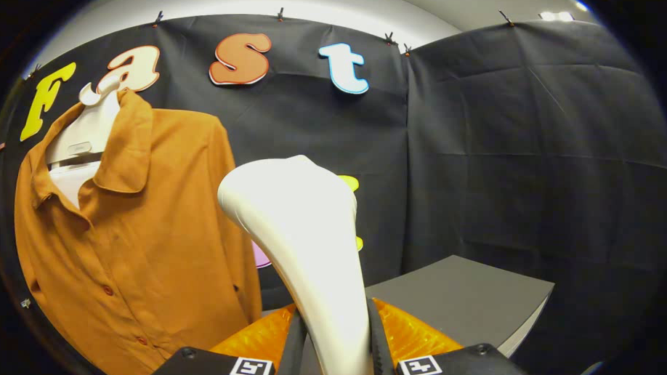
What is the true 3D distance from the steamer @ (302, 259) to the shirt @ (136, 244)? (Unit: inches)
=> 8.7 inches
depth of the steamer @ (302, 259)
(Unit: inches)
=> 4.2 inches
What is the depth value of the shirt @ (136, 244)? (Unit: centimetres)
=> 18.8 centimetres
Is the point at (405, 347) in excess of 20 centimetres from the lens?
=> No
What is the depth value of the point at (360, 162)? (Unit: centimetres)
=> 87.7 centimetres
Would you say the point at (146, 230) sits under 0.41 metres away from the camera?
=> Yes
